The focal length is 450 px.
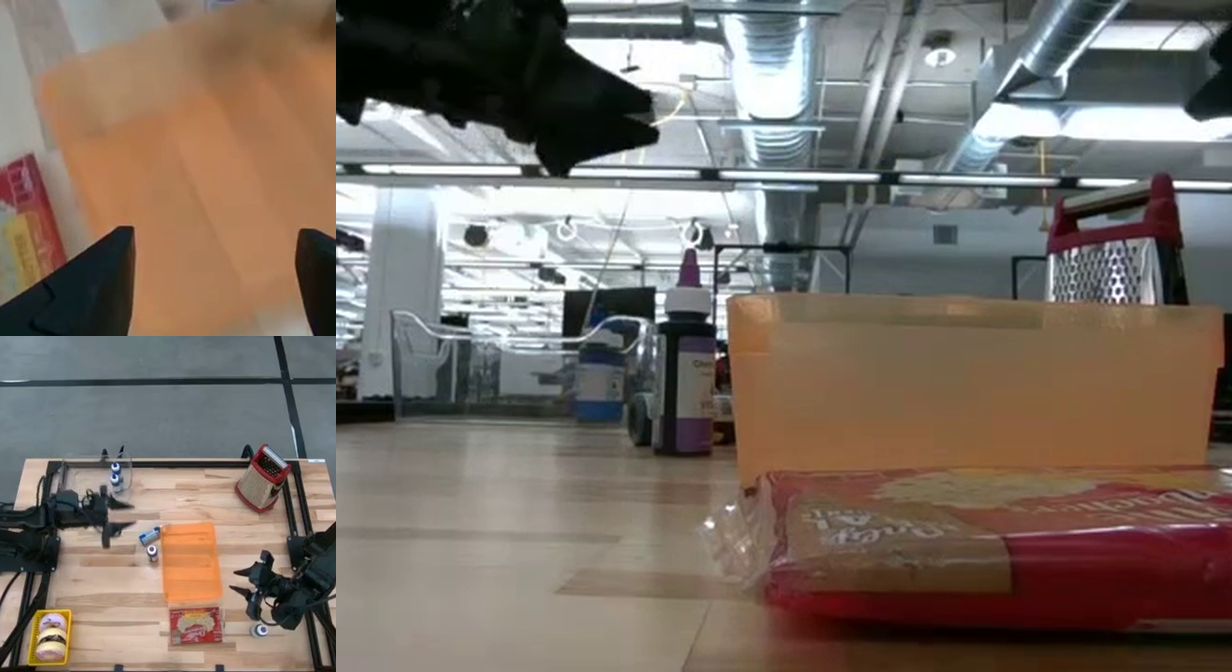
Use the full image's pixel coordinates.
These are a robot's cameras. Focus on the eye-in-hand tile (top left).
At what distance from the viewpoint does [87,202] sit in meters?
0.306

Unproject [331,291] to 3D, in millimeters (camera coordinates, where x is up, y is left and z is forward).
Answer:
(-24, -31, 84)

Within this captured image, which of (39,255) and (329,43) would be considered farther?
(329,43)

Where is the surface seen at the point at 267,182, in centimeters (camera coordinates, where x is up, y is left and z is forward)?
(-1.0, -6.9, 30.6)

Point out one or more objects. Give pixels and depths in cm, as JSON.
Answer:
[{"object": "bin", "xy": [217, 292], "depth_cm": 26.6}]

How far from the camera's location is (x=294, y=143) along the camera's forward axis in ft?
1.061

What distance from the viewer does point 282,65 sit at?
1.207 ft

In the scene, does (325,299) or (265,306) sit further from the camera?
(265,306)

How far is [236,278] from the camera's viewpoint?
0.270 metres

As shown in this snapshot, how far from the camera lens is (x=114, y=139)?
0.337 metres

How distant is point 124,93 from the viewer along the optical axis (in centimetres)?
32.8

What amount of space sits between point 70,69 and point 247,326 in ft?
0.641

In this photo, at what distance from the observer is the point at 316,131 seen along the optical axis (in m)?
0.328

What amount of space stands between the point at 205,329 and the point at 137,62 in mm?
183

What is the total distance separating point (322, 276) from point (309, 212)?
212mm

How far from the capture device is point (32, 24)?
0.424 meters

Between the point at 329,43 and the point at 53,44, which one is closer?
the point at 329,43

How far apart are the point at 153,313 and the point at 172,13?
278 millimetres
